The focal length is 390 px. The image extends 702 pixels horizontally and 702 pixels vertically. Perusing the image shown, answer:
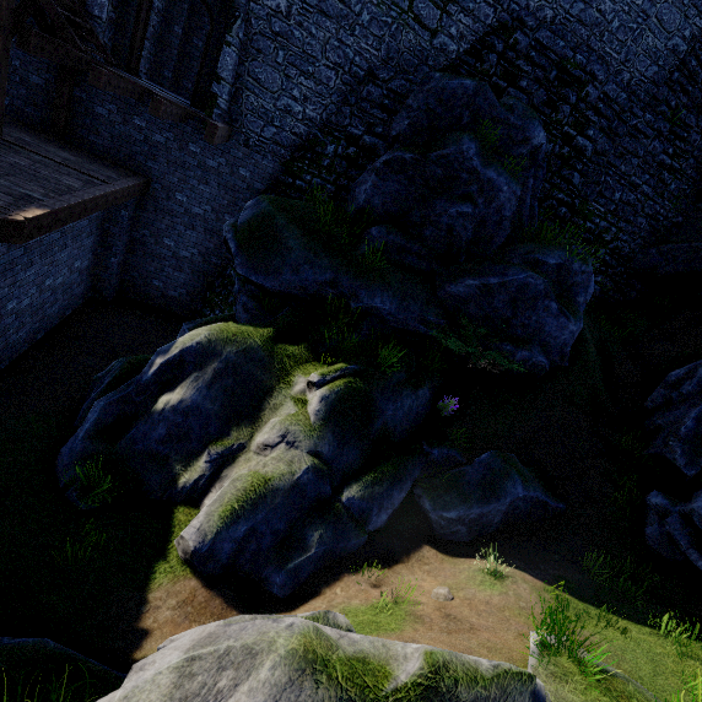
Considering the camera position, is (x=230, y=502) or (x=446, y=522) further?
(x=446, y=522)

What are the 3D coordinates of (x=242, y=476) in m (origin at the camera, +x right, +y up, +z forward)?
(-1.82, -2.13, 6.66)

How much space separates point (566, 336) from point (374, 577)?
7991mm

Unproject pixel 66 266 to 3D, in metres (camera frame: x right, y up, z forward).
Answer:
(-7.17, 2.12, 10.23)

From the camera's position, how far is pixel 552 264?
10.8 metres

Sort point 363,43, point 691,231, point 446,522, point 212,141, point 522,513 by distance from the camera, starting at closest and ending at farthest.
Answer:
point 446,522 < point 522,513 < point 212,141 < point 363,43 < point 691,231

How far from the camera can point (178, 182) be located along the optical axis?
40.5ft

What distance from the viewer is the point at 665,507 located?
8318 millimetres

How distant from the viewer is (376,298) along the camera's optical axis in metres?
9.27

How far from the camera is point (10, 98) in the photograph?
10882mm

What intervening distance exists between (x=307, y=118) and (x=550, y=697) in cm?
1394

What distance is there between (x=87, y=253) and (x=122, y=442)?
693 cm

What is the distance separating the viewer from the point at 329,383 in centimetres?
774

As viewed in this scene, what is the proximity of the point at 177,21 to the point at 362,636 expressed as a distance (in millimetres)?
19763

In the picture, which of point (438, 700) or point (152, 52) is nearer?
point (438, 700)

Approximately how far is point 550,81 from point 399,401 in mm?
11500

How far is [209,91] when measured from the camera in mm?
12141

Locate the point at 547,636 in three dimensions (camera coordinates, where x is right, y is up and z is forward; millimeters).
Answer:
(2582, -3737, 4980)

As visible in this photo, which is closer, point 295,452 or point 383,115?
point 295,452

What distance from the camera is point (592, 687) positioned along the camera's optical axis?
4300mm

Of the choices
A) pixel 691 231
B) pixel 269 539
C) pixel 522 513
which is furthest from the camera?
pixel 691 231

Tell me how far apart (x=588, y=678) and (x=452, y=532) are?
3721 millimetres

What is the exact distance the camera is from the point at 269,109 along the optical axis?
11.9 metres
